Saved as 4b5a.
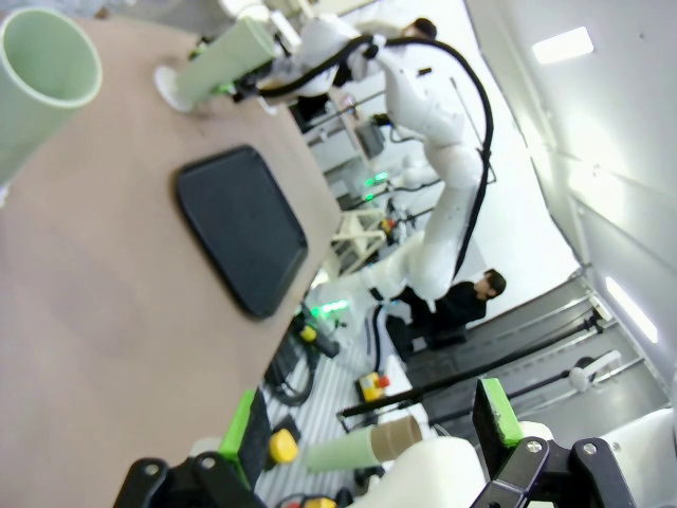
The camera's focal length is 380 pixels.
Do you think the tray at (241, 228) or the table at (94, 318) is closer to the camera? The table.
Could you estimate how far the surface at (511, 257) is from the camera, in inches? Depth: 158.8in.
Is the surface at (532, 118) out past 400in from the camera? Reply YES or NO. NO
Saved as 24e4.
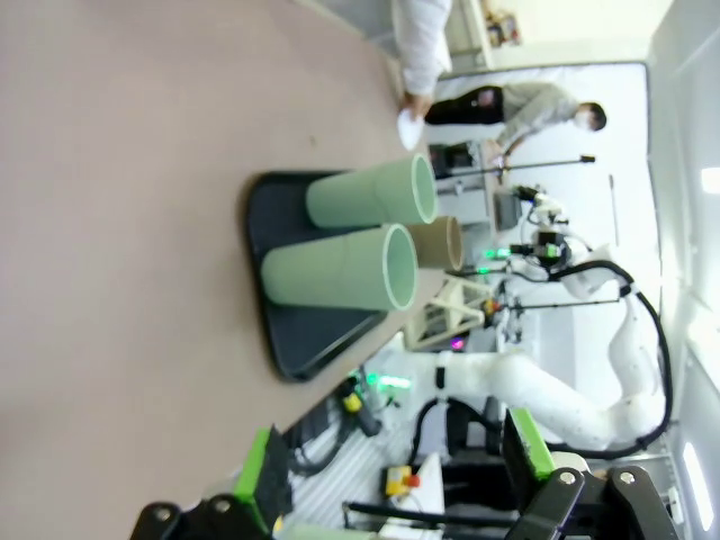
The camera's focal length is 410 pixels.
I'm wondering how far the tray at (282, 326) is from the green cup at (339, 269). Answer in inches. Straight line: 5.1in.
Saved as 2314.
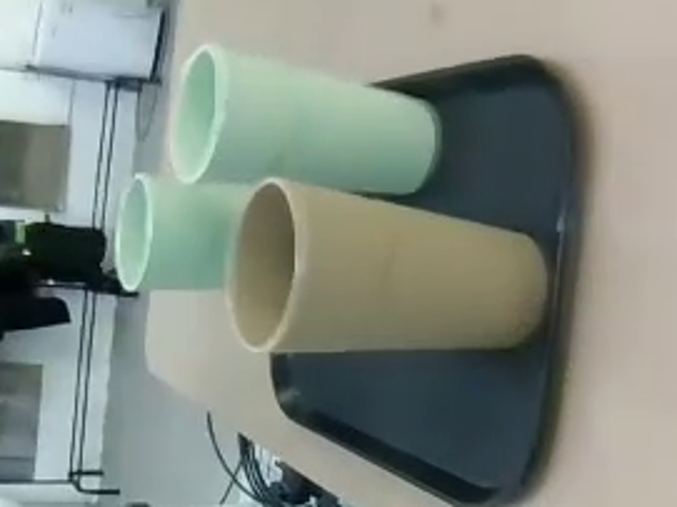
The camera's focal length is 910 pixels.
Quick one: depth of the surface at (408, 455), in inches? Roughly 22.9in from the viewpoint.
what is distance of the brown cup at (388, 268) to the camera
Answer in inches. I'd estimate 16.9in.
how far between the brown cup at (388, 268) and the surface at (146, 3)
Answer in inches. It's about 163.2in.
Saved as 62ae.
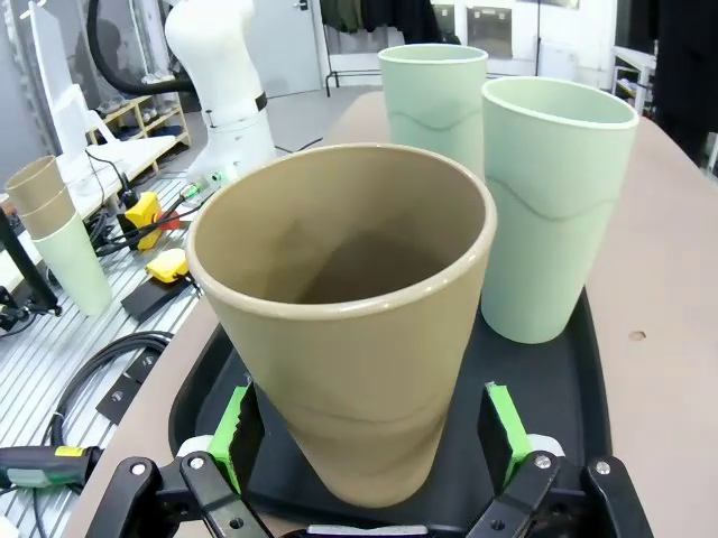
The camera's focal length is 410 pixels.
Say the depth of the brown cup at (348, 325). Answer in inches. It's 3.1in away.
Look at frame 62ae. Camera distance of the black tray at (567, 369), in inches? 9.4in from the camera.
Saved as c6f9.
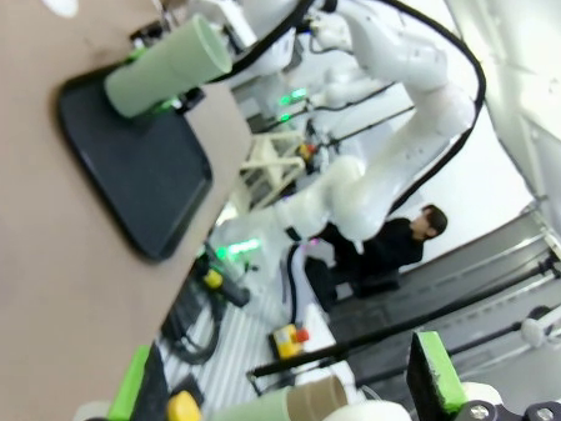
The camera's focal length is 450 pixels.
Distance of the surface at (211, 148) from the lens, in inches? Somewhere near 36.3in.
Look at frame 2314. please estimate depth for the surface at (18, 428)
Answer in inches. 163.2in.
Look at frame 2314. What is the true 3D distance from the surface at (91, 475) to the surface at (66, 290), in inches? Just about 37.4in.
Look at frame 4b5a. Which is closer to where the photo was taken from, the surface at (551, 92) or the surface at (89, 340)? the surface at (89, 340)
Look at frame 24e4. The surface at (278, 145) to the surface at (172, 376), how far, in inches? roughly 12.1in
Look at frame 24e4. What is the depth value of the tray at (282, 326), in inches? It's roughly 19.1in from the lens.
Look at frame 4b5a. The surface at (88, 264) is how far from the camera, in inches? It's about 12.7in away.
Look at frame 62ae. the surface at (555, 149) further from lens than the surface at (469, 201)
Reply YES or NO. YES
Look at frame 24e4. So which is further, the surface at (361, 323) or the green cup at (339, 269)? The surface at (361, 323) is more distant.
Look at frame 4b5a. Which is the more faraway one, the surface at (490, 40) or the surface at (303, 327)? The surface at (490, 40) is more distant.
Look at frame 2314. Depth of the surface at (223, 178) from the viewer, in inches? Depth: 21.4in.
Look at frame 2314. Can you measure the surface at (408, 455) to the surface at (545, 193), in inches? About 7.8in apart.
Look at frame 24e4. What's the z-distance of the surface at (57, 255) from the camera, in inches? Roughly 9.6in from the viewpoint.
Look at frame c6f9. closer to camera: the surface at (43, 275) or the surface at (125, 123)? It's the surface at (43, 275).
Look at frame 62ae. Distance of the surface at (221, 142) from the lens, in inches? Roughly 25.0in from the viewpoint.
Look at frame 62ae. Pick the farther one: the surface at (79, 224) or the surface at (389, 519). The surface at (79, 224) is further.
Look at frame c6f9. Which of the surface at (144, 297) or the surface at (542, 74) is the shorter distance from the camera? I'd say the surface at (144, 297).
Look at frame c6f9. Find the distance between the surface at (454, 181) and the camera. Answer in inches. 163.0in, roughly.
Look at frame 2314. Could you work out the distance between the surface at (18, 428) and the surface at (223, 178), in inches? About 157.2in apart.
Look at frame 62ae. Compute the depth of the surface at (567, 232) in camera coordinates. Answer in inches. That's 7.5in.
